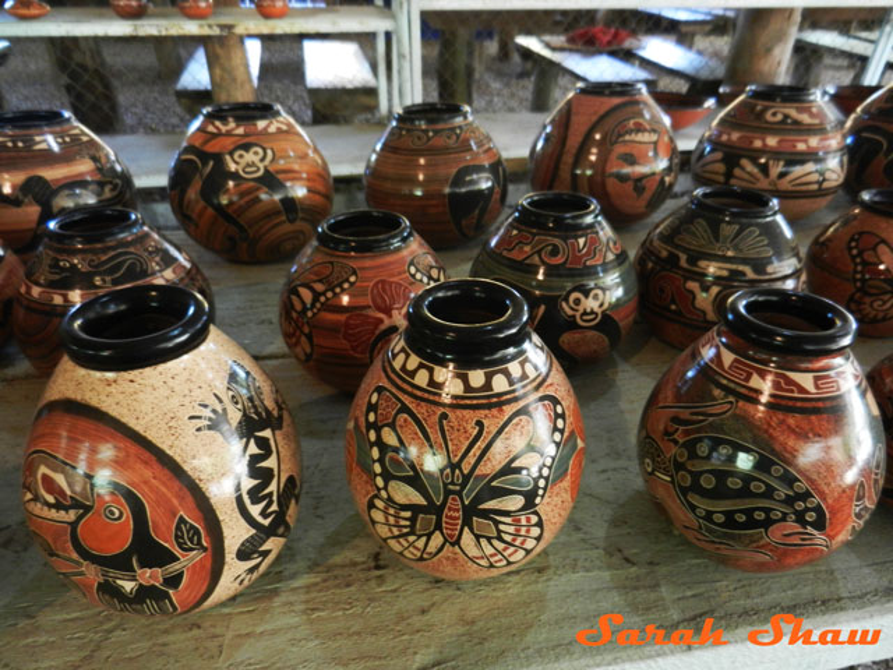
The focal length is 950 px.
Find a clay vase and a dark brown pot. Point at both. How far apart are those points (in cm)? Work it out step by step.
Clay vase: at (159, 458), depth ≈ 49.7 cm
Dark brown pot: at (91, 272), depth ≈ 67.4 cm
Difference in the image plane ≈ 15.0 cm
Depth difference = 67.4 − 49.7 = 17.7 cm
Distance = √(difference in the image plane² + depth difference²) = √(15.0² + 17.7²) = 23.2 cm
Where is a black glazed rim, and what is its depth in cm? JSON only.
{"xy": [123, 311], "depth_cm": 53.7}
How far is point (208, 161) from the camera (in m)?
0.865
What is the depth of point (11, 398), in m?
0.739
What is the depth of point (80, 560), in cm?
51.0
